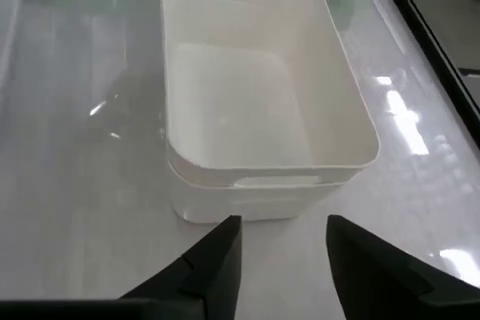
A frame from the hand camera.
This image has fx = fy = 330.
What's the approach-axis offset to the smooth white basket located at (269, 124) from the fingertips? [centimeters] approx. 23.8cm
